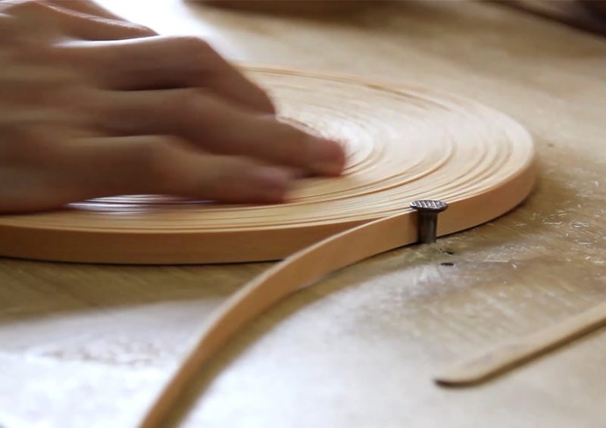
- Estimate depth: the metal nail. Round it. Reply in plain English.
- The z-distance from the camera to the metal nail is 35 centimetres.
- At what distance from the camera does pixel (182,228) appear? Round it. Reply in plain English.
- Pixel (182,228) sits 33 centimetres from the camera.
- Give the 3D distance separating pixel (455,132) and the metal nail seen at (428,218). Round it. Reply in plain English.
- The distance of pixel (455,132) from the metal nail seen at (428,218) is about 8 centimetres.
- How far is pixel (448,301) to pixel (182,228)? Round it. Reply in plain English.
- The 3D distance between pixel (448,301) and pixel (182,228) comes to 7 centimetres.
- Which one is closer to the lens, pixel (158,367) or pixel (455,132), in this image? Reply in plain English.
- In the comparison between pixel (158,367) and pixel (455,132), the closer to the camera is pixel (158,367).
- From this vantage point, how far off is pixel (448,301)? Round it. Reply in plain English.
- Pixel (448,301) appears at a camera distance of 32 centimetres.
